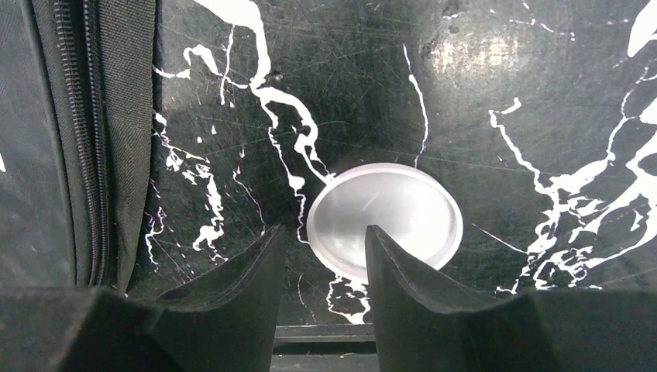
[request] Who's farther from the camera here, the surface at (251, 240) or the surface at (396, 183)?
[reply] surface at (251, 240)
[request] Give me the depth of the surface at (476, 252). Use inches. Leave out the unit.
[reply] 6.1
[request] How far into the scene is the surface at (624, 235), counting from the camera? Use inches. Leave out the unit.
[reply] 5.6
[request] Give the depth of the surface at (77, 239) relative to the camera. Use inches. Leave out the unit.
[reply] 6.0
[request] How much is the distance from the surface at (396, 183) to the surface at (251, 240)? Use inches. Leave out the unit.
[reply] 3.0
